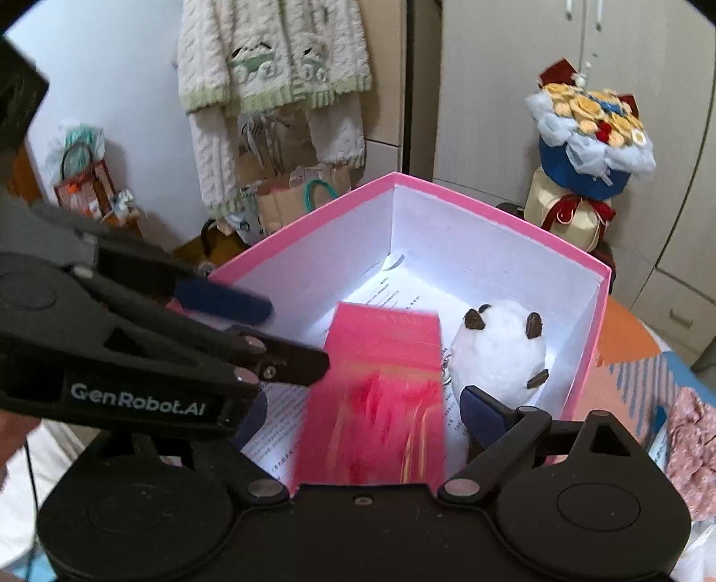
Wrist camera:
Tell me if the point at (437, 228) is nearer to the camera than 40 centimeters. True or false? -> true
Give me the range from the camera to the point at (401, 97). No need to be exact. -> Looks like 89 centimeters.
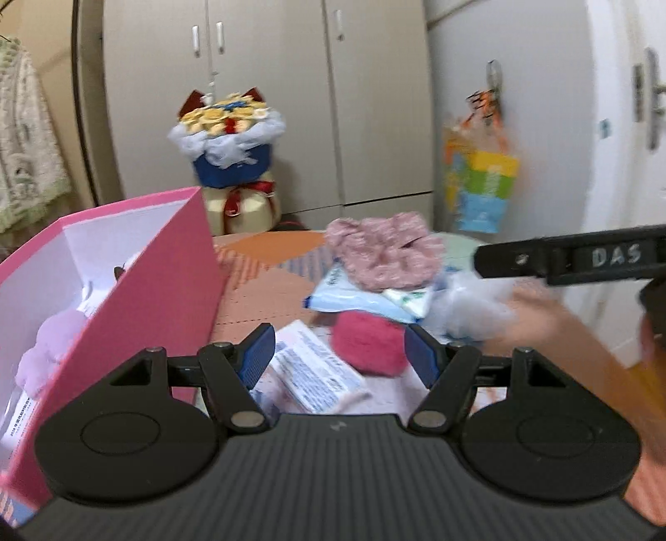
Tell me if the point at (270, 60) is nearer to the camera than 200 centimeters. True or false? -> true
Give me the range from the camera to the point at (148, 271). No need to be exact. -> Looks like 16 centimeters.
